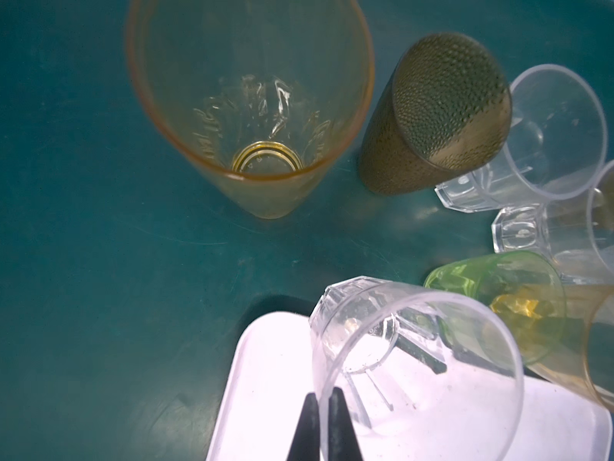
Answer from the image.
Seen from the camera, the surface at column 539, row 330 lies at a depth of 0.167 meters.
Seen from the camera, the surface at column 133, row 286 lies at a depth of 0.209 meters.
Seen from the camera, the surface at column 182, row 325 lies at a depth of 0.209 meters.
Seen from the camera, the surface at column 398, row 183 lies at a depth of 0.185 meters.
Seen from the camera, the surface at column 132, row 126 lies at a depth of 0.224 meters.
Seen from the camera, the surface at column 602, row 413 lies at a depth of 0.234 meters.
